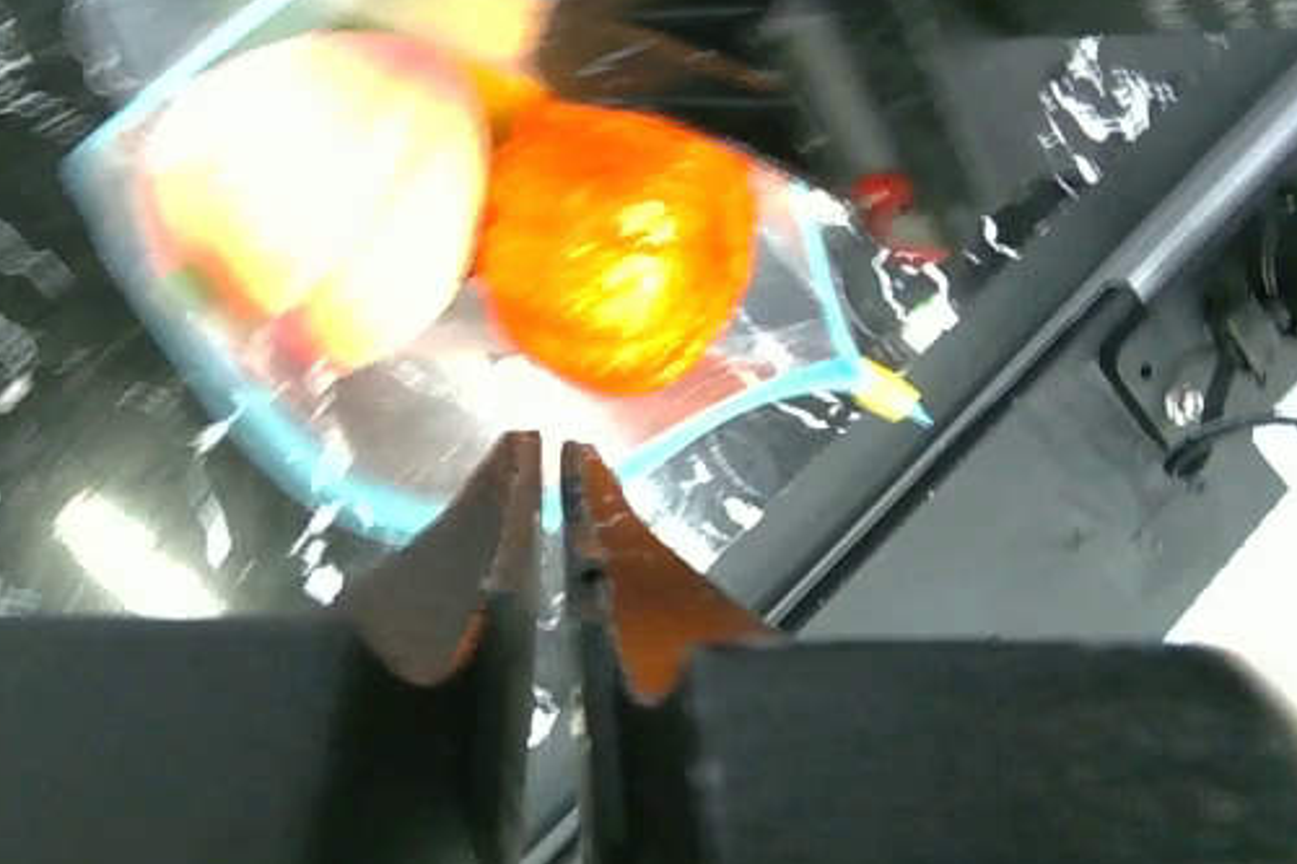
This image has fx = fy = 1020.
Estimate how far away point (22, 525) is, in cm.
30.1
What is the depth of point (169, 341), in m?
0.309
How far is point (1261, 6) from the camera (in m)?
0.092
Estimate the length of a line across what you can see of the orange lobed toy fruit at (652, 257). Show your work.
Actual size ≈ 6.5 cm
Opposite edges: (484, 230), (750, 273)
Apparent size = √((750 − 484)² + (273 − 230)²) = 269 px
